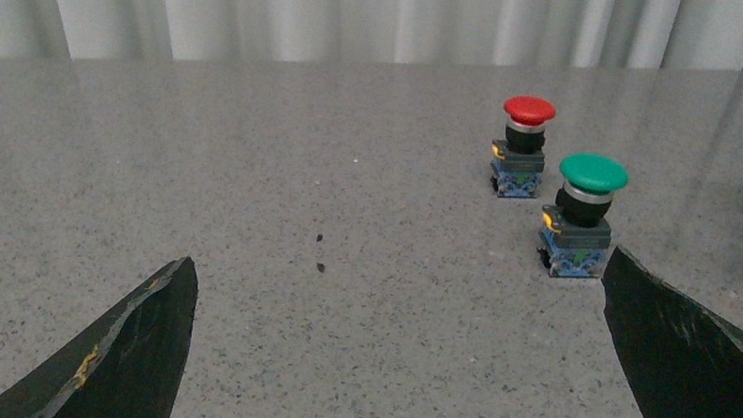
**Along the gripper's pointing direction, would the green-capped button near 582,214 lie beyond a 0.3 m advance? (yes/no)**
No.

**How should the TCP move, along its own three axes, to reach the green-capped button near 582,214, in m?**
0.134 m to the right, 0.105 m down, 0.165 m forward.

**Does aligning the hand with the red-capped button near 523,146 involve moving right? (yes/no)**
Yes.

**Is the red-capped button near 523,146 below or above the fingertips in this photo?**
Above.

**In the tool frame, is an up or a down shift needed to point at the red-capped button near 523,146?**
Down.

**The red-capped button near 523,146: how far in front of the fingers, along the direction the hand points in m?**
0.261 m.

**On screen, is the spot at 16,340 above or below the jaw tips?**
Below.

